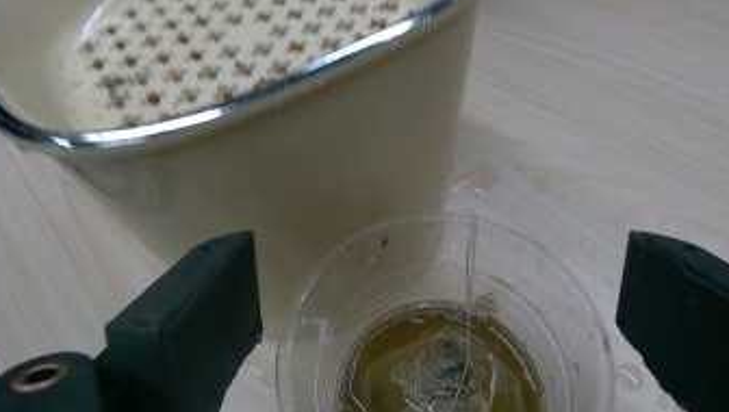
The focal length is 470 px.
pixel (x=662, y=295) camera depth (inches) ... 3
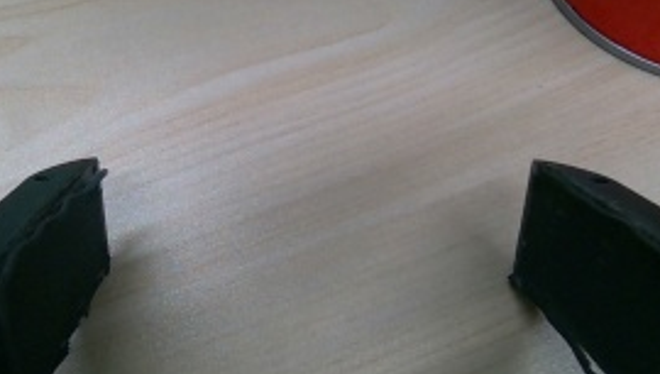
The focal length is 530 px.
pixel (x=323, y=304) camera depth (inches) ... 4
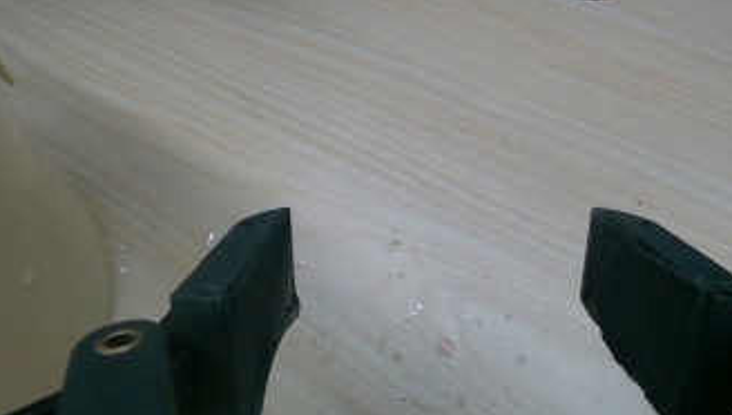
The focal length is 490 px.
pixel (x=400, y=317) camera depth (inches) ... 7
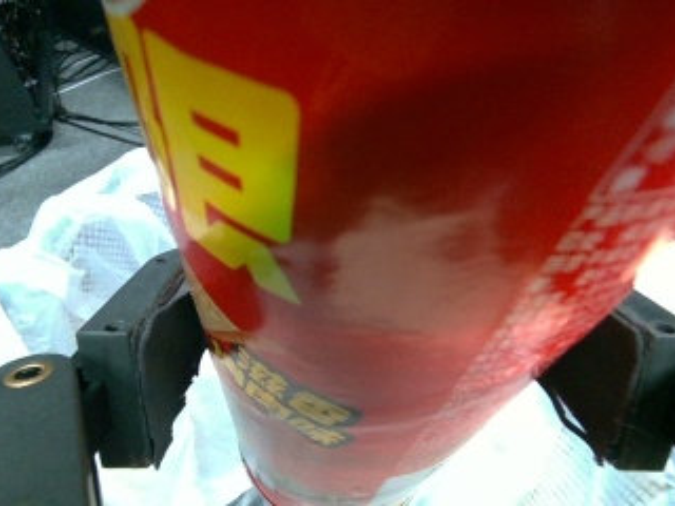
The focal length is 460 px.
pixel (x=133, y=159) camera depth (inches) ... 8
